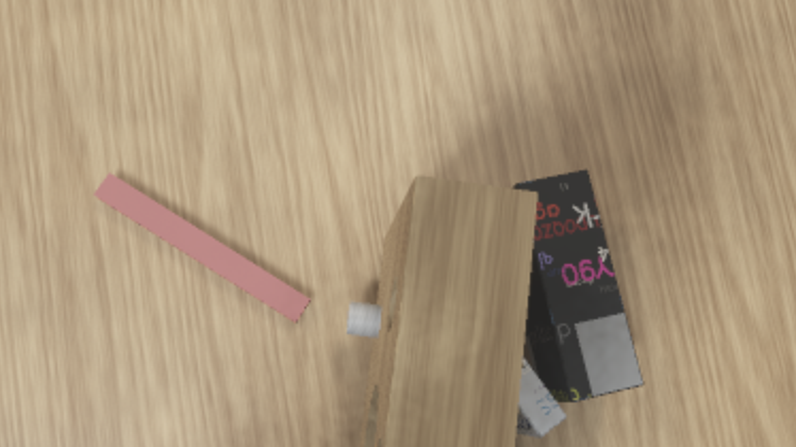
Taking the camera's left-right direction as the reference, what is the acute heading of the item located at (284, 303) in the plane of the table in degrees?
32°.

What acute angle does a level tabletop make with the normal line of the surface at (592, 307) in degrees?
90°.

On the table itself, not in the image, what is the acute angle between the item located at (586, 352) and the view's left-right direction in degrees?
77°.

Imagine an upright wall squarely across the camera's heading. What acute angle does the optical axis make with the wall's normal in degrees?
77°.

